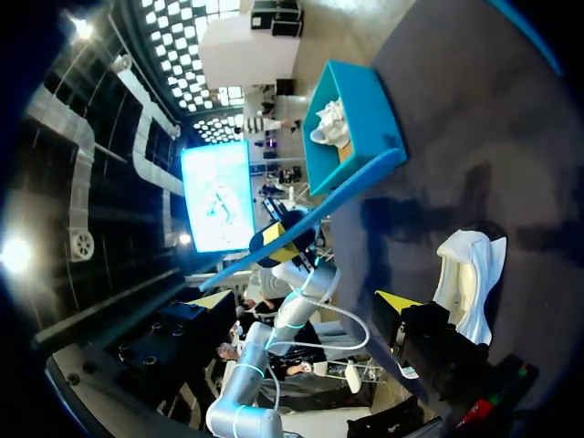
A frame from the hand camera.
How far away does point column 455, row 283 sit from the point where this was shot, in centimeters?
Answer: About 22.9 cm
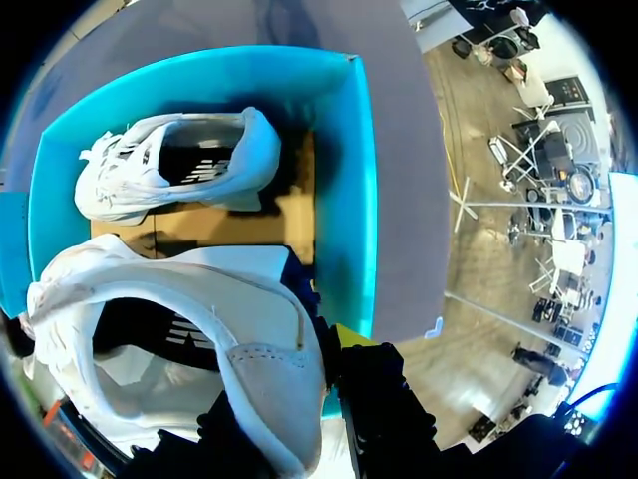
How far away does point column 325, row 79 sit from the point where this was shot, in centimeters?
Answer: About 13.6 cm
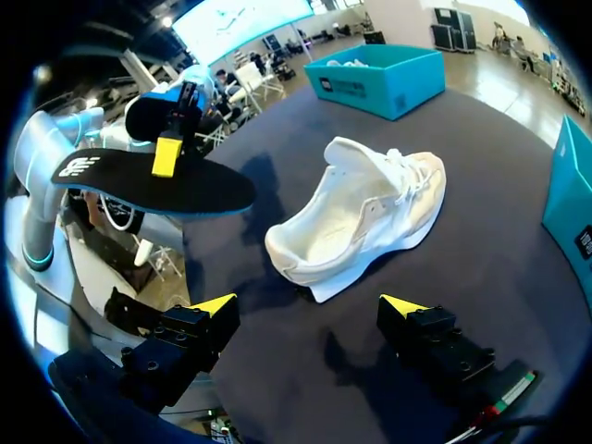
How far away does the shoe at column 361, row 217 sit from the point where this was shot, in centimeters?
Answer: About 18.3 cm
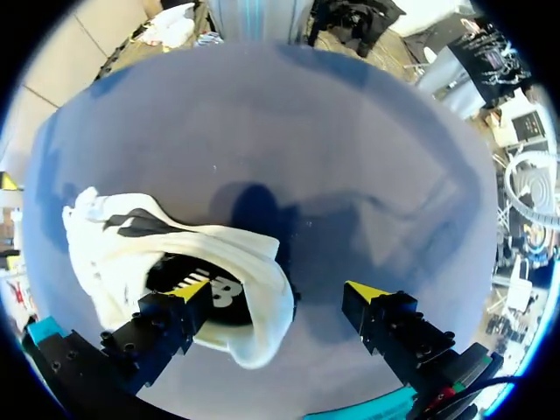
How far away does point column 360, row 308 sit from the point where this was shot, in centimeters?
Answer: About 8.0 cm
